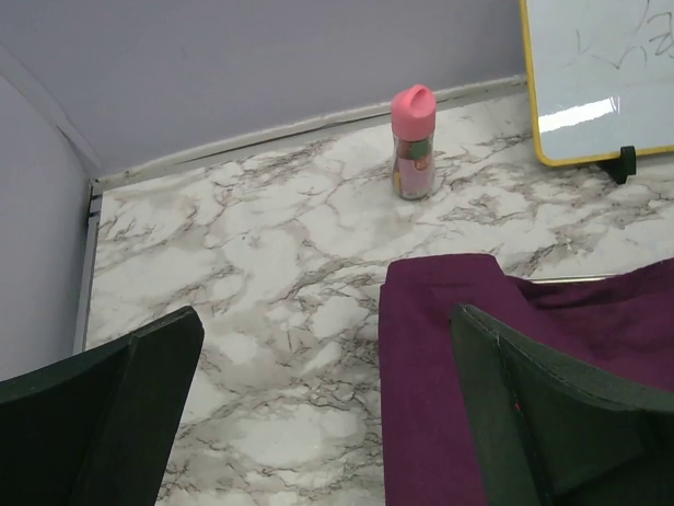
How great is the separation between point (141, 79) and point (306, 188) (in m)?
0.223

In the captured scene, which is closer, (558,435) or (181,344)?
(558,435)

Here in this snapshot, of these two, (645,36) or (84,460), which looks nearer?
(84,460)

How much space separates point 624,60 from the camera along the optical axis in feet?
1.472

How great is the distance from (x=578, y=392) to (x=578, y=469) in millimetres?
12

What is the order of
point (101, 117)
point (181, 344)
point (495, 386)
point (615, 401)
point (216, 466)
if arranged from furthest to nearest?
point (101, 117), point (216, 466), point (181, 344), point (495, 386), point (615, 401)

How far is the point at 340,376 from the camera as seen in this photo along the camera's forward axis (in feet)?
1.283

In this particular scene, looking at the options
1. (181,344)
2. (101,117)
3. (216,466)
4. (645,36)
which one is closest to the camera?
(181,344)

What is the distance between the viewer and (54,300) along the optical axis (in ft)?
1.515

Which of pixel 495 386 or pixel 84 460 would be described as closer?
pixel 84 460

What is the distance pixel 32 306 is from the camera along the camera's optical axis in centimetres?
43.0

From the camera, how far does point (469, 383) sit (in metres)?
0.128

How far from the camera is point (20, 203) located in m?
0.445

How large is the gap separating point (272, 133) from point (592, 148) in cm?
38.4

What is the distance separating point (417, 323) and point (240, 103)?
0.369 m

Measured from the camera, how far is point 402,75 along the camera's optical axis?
0.555 metres

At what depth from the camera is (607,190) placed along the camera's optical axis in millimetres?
465

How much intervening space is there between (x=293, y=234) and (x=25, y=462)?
0.423m

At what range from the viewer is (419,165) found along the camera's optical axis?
1.454 ft

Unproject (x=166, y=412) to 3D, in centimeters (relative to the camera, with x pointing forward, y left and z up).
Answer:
(12.0, 4.8, -4.5)

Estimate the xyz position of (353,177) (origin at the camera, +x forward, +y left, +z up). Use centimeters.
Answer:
(52.1, -2.1, 9.0)

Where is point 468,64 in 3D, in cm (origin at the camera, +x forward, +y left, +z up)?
(56.0, -17.3, 24.7)

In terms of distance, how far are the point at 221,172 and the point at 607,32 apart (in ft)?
1.527
